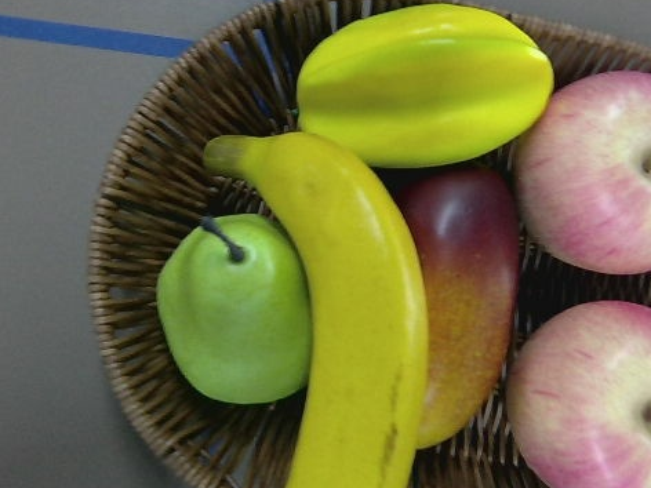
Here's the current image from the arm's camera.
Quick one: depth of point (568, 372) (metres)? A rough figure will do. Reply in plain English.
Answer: Somewhere near 0.22 m.
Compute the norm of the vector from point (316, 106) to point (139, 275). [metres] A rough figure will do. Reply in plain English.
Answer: Estimated: 0.09 m.
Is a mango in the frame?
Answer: yes
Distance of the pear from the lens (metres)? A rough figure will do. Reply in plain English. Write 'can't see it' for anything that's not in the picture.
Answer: Somewhere near 0.20 m.
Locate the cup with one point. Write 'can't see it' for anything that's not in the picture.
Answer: can't see it
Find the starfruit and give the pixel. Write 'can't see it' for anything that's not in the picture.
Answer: (425, 84)
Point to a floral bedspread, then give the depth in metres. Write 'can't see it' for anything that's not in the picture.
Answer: can't see it
